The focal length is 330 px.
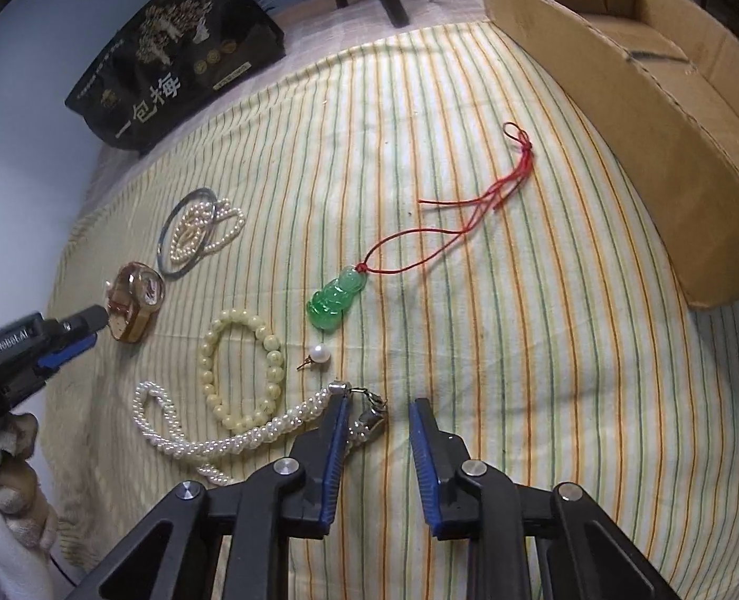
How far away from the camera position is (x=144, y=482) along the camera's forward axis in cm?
16.1

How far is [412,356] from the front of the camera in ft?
0.409

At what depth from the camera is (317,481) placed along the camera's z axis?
6.9cm

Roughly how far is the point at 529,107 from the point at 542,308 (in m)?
0.112

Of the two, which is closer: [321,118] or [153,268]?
[321,118]

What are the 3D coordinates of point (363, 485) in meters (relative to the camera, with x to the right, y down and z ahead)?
(-0.002, 0.075, 0.116)

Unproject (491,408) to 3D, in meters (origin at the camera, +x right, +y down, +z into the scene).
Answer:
(0.045, 0.039, 0.109)

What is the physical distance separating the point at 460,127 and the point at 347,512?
190 millimetres

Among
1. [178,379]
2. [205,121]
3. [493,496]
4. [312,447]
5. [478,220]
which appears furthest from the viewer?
[205,121]

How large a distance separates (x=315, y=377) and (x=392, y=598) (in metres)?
0.108

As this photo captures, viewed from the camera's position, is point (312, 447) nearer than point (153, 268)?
Yes

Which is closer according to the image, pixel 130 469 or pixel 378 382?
pixel 378 382

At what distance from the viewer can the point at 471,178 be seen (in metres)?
0.136

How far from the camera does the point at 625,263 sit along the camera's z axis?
102mm

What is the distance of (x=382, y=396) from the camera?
0.407ft

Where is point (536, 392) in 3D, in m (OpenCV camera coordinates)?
(0.061, 0.033, 0.104)

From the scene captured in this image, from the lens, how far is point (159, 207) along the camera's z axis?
234mm

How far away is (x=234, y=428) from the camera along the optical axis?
0.475 feet

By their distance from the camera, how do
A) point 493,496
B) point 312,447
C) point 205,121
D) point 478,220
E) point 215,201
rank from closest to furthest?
1. point 493,496
2. point 312,447
3. point 478,220
4. point 215,201
5. point 205,121

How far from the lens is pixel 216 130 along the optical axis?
0.779 feet

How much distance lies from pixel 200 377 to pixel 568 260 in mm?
191

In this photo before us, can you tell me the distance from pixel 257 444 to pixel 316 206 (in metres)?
0.123

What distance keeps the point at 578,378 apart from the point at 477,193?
0.088 meters
